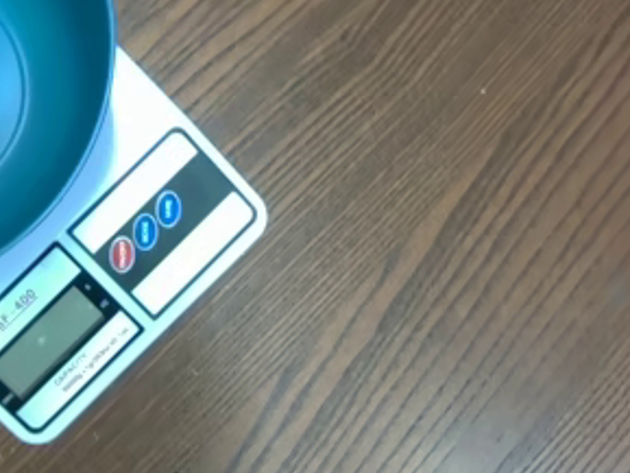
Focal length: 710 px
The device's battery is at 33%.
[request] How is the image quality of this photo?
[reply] The photo is fairly bright but a little soft, so the small printed text is hard to read.
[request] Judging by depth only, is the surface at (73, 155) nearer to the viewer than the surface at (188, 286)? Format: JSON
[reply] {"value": true}
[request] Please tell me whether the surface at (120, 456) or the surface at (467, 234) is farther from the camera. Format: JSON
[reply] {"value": "surface at (467, 234)"}
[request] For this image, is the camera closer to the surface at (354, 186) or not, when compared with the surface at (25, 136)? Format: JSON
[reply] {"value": false}
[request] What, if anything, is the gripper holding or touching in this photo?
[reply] No gripper is visible in the photo, and nothing is seen being held or touched by one.
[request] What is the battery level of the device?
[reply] 33%
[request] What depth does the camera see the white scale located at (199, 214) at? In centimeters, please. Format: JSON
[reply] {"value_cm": 31.4}
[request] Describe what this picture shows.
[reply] A white digital kitchen scale with a teal bowl on top sits at the left of a brown wood-grain surface, with the rest of the surface empty.
